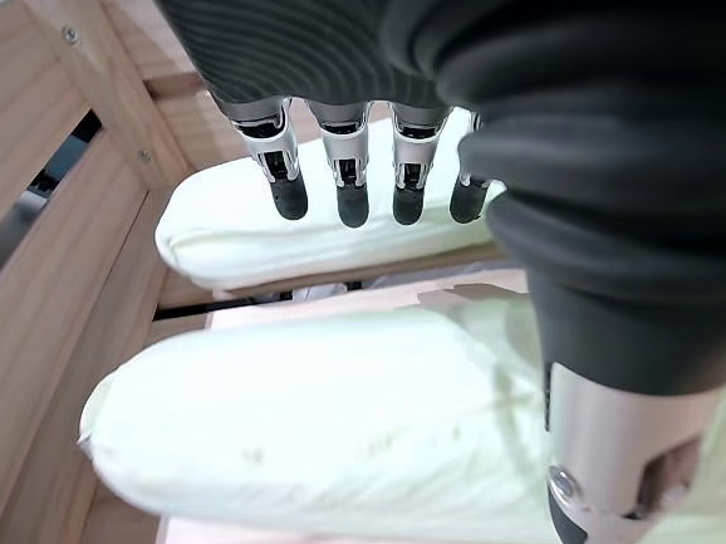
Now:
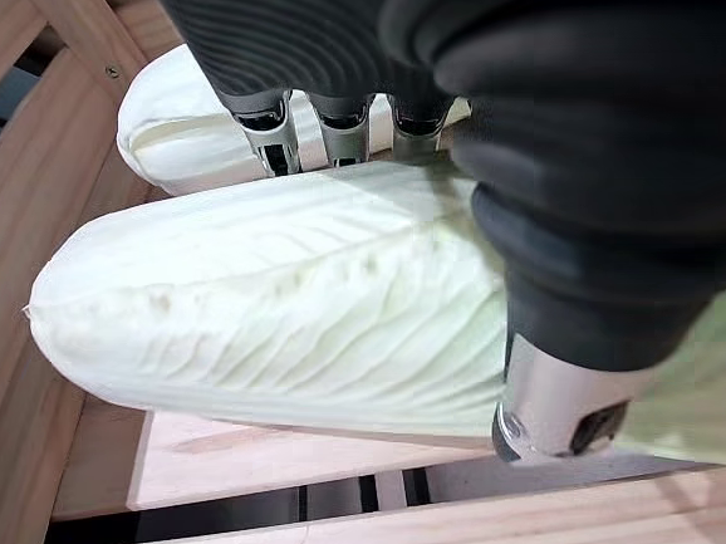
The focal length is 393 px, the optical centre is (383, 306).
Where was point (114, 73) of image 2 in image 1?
[145, 157]
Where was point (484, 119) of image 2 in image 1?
on the gripper
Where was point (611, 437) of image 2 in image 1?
on the gripper
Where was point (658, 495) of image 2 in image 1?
out of view
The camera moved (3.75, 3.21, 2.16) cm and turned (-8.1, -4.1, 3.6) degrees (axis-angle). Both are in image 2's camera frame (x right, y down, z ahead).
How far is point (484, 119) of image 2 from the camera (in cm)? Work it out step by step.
Same point in image 1: it moves with the camera, so can't triangulate
Estimated depth ≈ 6.1 cm
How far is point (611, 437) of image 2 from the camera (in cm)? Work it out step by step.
Same point in image 1: it moves with the camera, so can't triangulate
Estimated depth ≈ 8.4 cm
